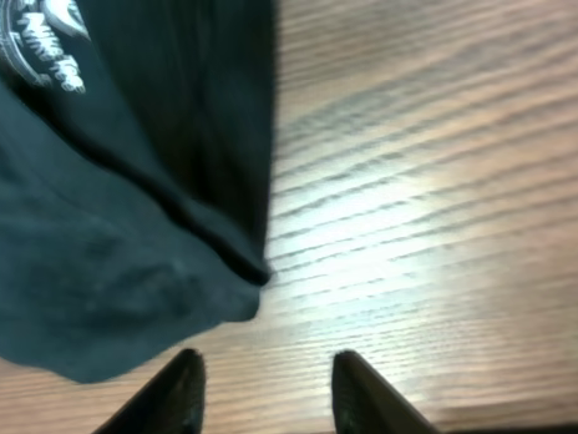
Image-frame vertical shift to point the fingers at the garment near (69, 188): Up.
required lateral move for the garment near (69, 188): Left.
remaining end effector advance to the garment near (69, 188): 5.8 cm.
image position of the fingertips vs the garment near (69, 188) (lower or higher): Lower.
